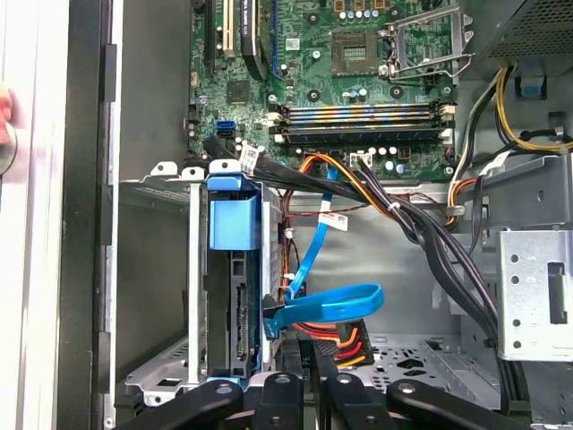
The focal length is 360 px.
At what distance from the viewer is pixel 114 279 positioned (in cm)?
18.2

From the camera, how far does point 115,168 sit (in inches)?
7.31

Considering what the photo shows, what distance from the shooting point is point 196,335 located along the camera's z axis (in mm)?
191

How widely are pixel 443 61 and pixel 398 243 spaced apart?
0.162m

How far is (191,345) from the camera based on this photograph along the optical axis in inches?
7.53

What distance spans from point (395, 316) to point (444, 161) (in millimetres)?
147

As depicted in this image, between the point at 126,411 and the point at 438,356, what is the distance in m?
0.220

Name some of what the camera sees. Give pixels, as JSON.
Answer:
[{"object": "blue data cable", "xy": [331, 299]}, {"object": "power connector", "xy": [336, 341]}]

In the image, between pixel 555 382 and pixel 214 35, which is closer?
pixel 555 382

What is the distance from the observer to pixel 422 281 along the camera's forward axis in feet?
1.071

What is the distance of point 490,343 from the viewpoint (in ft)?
0.643

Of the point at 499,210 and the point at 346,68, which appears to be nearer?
the point at 499,210

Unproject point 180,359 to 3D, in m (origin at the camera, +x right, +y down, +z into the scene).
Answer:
(-0.069, 0.093, 0.235)

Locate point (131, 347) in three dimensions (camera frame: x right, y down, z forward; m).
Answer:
(-0.096, 0.080, 0.221)

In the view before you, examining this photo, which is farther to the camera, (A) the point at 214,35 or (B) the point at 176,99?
(A) the point at 214,35

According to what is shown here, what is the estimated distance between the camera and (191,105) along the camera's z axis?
0.335 meters

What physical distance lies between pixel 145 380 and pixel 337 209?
0.584 feet

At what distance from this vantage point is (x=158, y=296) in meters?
0.277
